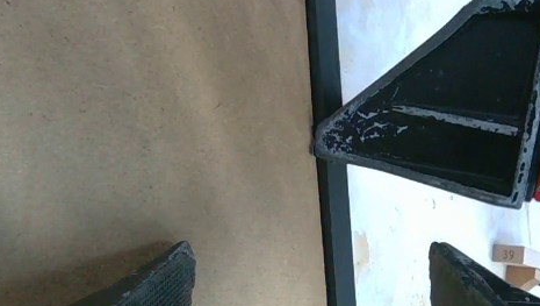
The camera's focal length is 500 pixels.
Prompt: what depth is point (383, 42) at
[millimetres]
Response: The depth is 268 millimetres.

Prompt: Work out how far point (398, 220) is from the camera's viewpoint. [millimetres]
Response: About 275 millimetres from the camera.

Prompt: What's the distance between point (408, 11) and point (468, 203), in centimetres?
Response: Around 14.9 centimetres, point to point.

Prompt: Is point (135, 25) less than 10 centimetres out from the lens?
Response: no

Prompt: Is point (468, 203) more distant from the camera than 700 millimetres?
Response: no

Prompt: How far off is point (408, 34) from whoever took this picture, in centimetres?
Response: About 29.0 centimetres.

